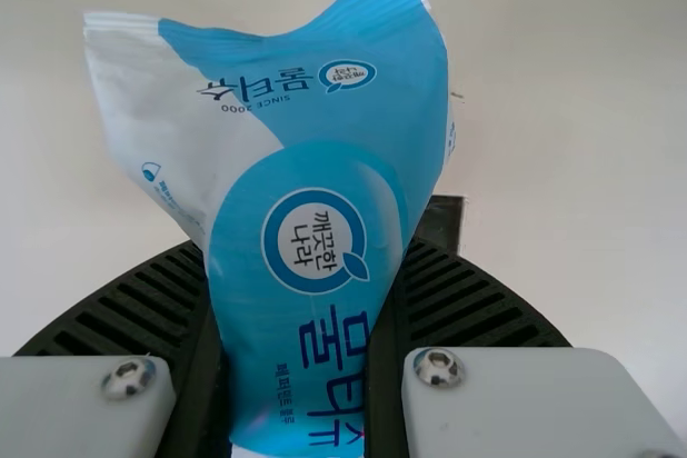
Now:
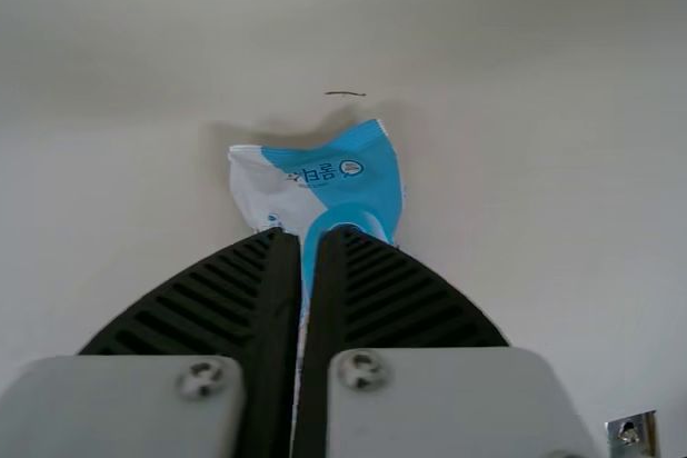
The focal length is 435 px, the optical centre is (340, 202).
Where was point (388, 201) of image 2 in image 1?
moved
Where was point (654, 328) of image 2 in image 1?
[670, 375]
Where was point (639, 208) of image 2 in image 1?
out of view
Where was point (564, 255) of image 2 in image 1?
[608, 294]
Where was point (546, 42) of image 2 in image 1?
[651, 77]
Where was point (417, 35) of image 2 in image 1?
[525, 43]
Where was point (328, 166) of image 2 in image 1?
moved
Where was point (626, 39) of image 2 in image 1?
out of view
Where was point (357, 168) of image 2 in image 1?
moved
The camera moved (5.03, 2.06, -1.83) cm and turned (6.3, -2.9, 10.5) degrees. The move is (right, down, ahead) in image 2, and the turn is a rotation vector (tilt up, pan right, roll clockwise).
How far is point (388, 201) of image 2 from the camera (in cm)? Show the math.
Same point in image 1: it moved, so can't triangulate
Depth ≈ 20.8 cm
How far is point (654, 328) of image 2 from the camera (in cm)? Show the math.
Same point in image 1: (670, 375)
Lens distortion: small
Corrected for the turn = (670, 375) rotated by (-6.3, 2.9, -10.5) degrees = (756, 369)
Shift in x = 756 - 654 = 102 px
Pixels from centre = 756 - 340 = 416 px
Depth = (focal length × move right - pixels from centre × move ahead) / shift = (435 × 5.03 - 416 × (-1.83)) / 102 = (2188.05 - (-761.28)) / 102 = 2949.33 / 102 = 28.9 cm
